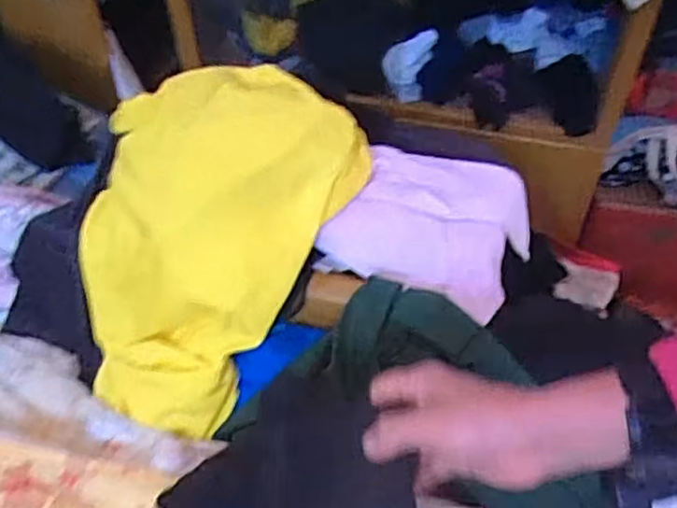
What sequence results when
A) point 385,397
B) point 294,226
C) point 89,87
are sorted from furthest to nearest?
1. point 89,87
2. point 294,226
3. point 385,397

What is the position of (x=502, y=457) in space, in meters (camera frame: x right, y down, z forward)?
(0.104, 0.129, 0.427)

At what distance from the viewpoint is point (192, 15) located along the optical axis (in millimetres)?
1254

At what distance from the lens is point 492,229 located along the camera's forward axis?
0.79m

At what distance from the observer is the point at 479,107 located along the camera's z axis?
128.5 centimetres

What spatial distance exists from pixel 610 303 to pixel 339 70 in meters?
0.79

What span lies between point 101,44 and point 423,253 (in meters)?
0.73

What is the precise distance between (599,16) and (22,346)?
1231 mm

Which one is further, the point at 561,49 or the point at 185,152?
the point at 561,49

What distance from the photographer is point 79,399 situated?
0.82 m

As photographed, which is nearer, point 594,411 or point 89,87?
point 594,411

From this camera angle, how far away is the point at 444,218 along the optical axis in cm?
76.8

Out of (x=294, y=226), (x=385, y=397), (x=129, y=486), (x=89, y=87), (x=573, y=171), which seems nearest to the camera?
(x=385, y=397)

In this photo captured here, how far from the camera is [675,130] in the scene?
1302 millimetres

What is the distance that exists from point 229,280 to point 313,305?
4.00 inches

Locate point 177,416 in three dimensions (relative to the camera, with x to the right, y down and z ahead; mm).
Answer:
(-178, 181, 748)

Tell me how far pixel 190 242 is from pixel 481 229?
33.2cm

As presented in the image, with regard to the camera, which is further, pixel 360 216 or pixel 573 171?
pixel 573 171

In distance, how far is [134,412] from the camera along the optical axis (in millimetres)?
775

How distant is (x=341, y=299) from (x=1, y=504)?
0.42 metres

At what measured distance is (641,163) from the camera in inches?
54.44

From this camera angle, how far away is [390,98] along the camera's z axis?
129.8 centimetres

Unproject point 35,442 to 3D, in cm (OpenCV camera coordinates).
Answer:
(-34.3, 21.4, 76.5)
